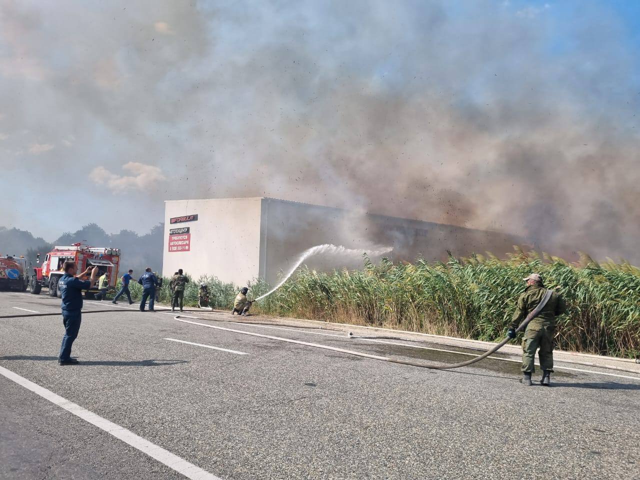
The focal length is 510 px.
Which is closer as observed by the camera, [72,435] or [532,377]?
[72,435]

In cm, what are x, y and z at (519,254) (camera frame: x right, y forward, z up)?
(507, 1304, -37)

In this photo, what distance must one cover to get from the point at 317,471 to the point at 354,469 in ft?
0.83

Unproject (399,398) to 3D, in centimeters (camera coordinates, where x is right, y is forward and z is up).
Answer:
(84, 542, -168)

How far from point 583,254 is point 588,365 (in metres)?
4.23

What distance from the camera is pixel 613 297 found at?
964cm

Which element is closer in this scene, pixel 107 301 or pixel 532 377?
pixel 532 377

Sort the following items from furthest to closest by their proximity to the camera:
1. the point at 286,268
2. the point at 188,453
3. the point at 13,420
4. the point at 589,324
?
the point at 286,268 → the point at 589,324 → the point at 13,420 → the point at 188,453

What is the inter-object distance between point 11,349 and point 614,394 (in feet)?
28.2

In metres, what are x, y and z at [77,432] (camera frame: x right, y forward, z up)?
(-1.94, 4.11, -1.54)

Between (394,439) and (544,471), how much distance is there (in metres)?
1.10

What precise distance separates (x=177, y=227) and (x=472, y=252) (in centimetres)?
1498

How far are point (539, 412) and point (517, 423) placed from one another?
59cm

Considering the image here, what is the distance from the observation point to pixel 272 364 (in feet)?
23.6

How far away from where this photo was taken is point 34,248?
7944cm

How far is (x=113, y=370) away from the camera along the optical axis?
656 cm

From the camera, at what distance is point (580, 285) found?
33.3 feet

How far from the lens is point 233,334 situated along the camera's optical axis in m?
10.7

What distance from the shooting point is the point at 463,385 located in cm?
626

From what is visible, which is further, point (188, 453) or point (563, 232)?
point (563, 232)

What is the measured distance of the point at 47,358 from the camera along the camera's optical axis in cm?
741

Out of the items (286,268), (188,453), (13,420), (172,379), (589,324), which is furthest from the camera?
(286,268)

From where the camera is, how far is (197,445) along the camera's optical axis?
3861mm
